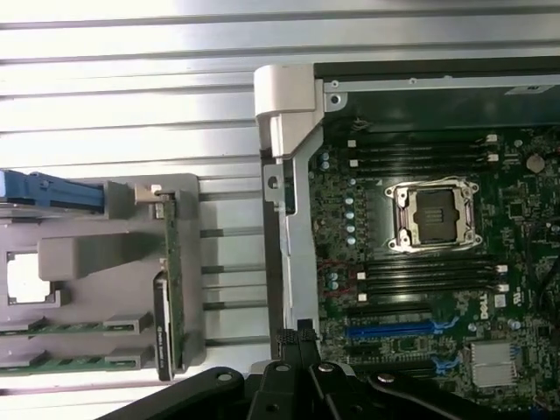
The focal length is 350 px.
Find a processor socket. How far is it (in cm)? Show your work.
Pixel: (434, 210)
Edge pixels: (394, 217), (472, 212)
Size in pixels = √((472 − 394)² + (217 − 212)²) = 78 px
Physical size ≈ 8.4 cm
Depth = focal length × physical size ÷ size in pixels = 350 × 8.4 ÷ 78 = 37.7 cm
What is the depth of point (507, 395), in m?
0.365
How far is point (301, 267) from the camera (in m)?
0.210
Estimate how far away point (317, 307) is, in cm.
21.1
